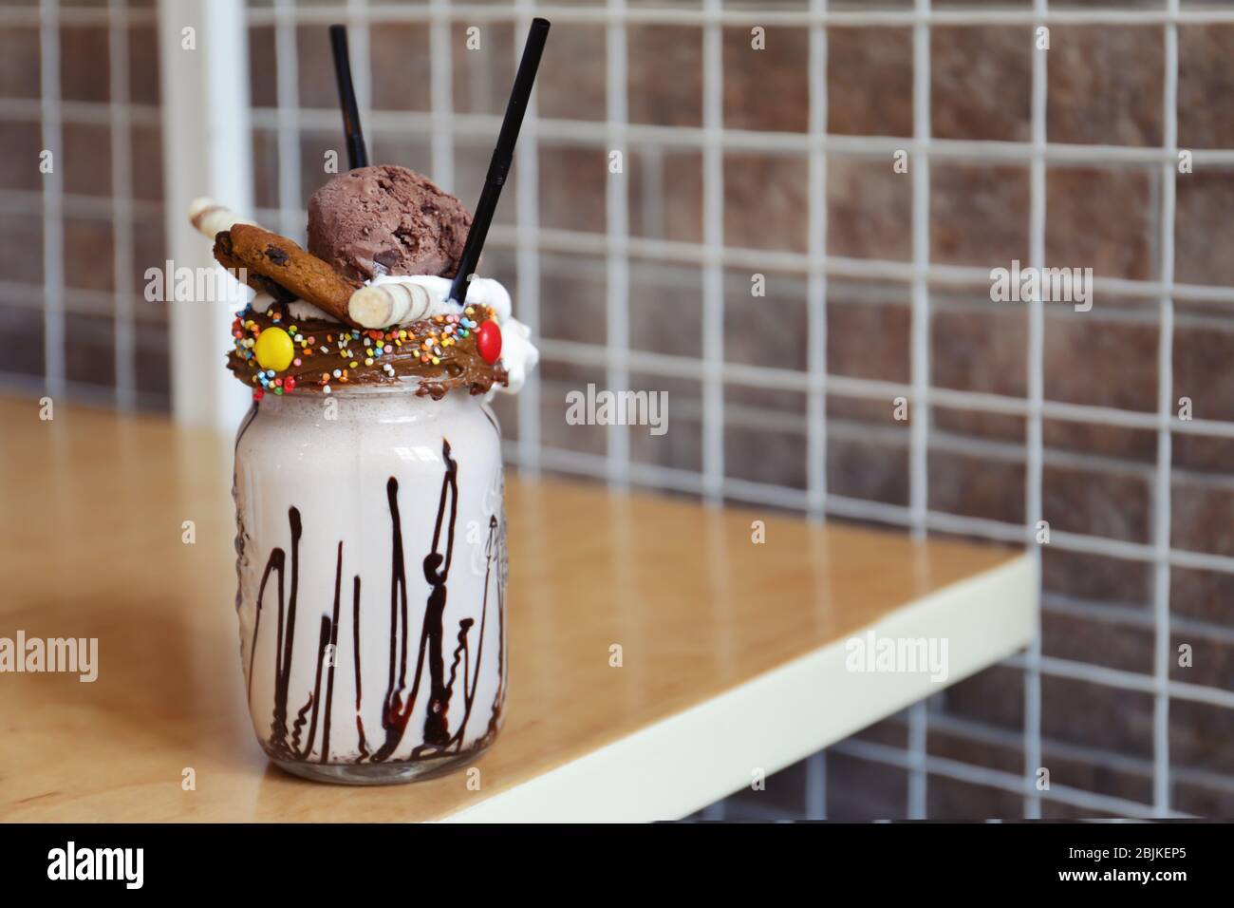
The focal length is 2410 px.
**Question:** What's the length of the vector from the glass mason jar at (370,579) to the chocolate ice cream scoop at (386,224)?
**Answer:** The distance is about 11.1 centimetres.

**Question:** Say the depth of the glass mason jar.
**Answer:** 75.1 centimetres from the camera.

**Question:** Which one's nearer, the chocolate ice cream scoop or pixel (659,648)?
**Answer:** It's the chocolate ice cream scoop.

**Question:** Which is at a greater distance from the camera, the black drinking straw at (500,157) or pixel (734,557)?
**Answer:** Pixel (734,557), by depth.

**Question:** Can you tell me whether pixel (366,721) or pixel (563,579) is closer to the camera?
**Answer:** That would be pixel (366,721).

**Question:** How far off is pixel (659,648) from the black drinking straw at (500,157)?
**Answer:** Best guess: 23.6 centimetres.

